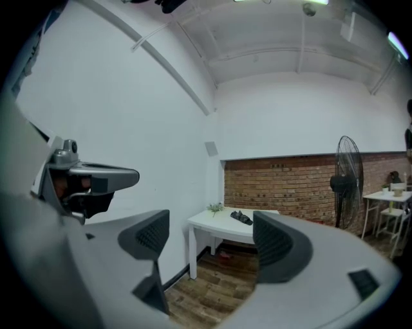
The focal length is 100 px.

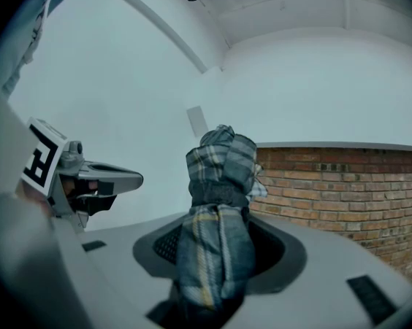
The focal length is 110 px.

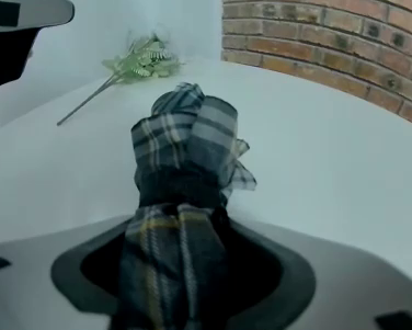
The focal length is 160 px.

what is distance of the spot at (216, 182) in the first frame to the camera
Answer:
1300 millimeters
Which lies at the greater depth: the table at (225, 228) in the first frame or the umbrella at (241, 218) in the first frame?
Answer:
the umbrella
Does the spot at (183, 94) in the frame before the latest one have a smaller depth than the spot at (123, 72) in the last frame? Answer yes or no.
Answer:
no
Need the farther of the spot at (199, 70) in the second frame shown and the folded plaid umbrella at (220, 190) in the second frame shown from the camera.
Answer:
the spot at (199, 70) in the second frame shown
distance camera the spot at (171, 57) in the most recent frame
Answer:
293 millimeters
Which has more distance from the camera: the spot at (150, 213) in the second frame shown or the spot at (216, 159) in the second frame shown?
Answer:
the spot at (150, 213) in the second frame shown
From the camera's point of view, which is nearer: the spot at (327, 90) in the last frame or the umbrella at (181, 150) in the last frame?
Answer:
the umbrella at (181, 150) in the last frame
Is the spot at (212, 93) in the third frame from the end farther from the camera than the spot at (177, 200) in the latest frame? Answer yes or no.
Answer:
yes
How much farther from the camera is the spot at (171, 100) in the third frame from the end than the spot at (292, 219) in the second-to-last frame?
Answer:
297 millimeters
